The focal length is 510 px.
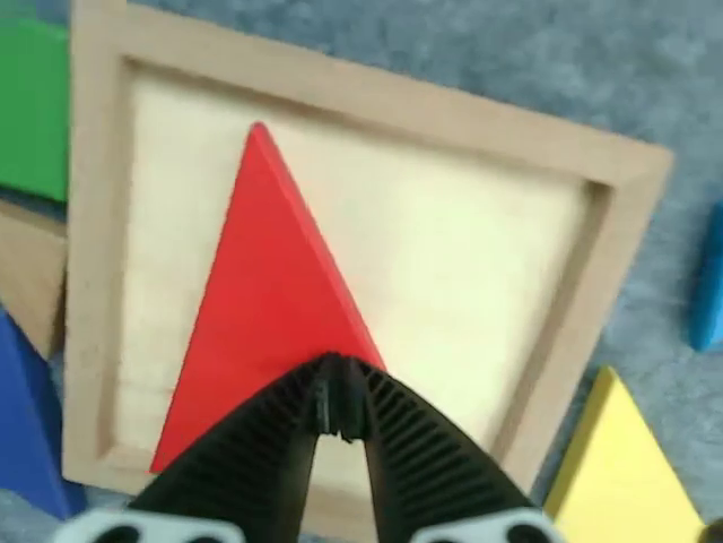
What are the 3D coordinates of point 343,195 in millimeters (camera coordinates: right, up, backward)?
(-7, 17, -110)

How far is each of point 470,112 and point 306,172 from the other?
1.42 inches

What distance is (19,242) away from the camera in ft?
0.373

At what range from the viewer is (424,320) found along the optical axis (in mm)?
122

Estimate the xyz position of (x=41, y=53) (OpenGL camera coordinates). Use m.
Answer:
(-0.067, 0.043, -0.101)

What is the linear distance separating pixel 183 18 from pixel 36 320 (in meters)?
0.078

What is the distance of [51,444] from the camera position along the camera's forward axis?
0.134m

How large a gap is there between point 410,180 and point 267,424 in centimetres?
5.7

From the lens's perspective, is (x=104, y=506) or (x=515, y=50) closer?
(x=515, y=50)

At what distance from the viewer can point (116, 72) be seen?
0.097 meters

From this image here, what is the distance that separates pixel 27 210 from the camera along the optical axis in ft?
0.387

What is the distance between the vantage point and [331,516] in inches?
5.56

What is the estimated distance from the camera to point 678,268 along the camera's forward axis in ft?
0.384

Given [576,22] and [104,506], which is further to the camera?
[104,506]

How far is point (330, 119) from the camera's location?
0.105 m

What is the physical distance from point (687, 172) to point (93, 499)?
0.178 meters

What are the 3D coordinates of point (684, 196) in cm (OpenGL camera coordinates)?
(6.7, 1.6, -11.1)

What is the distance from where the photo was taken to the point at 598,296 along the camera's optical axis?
11.2 centimetres

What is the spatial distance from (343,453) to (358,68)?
9.6cm

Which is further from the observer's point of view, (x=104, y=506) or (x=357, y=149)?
(x=104, y=506)

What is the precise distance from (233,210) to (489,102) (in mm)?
56
